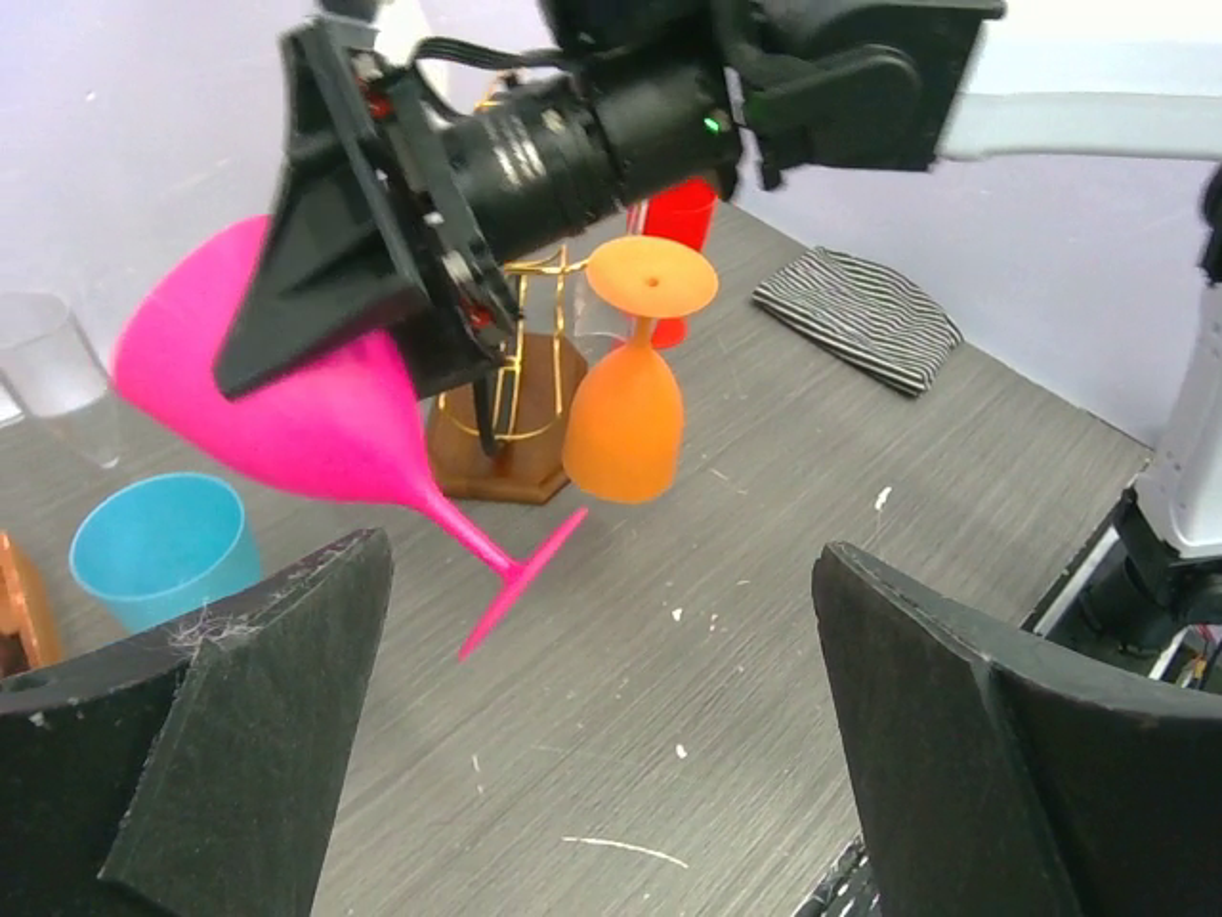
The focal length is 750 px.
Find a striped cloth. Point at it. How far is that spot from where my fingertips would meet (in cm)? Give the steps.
Where the fingertips would meet: at (600, 547), depth ≈ 14.9 cm
Striped cloth: at (854, 306), depth ≈ 84.2 cm
Ahead = object depth − fingertip depth = 84.2 − 14.9 = 69.3 cm
Right of the fingertips ≈ 27.6 cm
Down from the fingertips ≈ -19.2 cm
Total distance = √(ahead² + right² + down²) = √(69.3² + 27.6² + (-19.2)²) = 77.0 cm
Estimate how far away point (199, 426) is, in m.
0.269
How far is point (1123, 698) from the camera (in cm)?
7.0
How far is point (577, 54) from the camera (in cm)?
26.8
